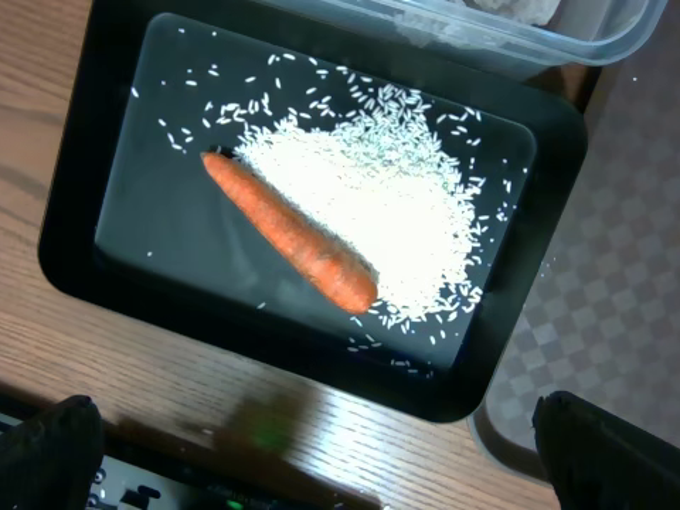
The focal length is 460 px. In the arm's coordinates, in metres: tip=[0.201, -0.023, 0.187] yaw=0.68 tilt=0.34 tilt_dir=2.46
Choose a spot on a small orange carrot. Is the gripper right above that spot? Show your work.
Small orange carrot: pixel (329, 267)
Spot straight below the gripper: (335, 277)
Error right in the image ~ -0.004 m
Error up in the image ~ 0.007 m
Image right, in the arm's axes = (cos(yaw), sin(yaw)) = (cos(0.68), sin(0.68)) = (0.778, 0.629)
Image up, in the arm's axes = (-sin(yaw), cos(yaw)) = (-0.629, 0.778)
Move = error right * image right + error up * image up = -0.004 * (0.778, 0.629) + 0.007 * (-0.629, 0.778) = (-0.008, 0.003) m
Target = tip + move = (0.201, -0.023) + (-0.008, 0.003) = (0.193, -0.020) m
Length of the move = sqrt((-0.008)**2 + 0.003**2) = 0.009 m
Lined up (within 0.02 m)? 0.009 < 0.02, so yes
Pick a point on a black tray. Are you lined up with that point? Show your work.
Black tray: pixel (136, 206)
Spot straight below the gripper: (335, 277)
Error right in the image ~ -0.130 m
Error up in the image ~ 0.040 m
Image right, in the arm's axes = (cos(yaw), sin(yaw)) = (cos(0.68), sin(0.68)) = (0.778, 0.629)
Image up, in the arm's axes = (-sin(yaw), cos(yaw)) = (-0.629, 0.778)
Move = error right * image right + error up * image up = -0.130 * (0.778, 0.629) + 0.040 * (-0.629, 0.778) = (-0.126, -0.051) m
Target = tip + move = (0.201, -0.023) + (-0.126, -0.051) = (0.075, -0.074) m
Length of the move = sqrt((-0.126)**2 + (-0.051)**2) = 0.136 m
Lined up (within 0.02 m)? 0.136 >= 0.02, so no
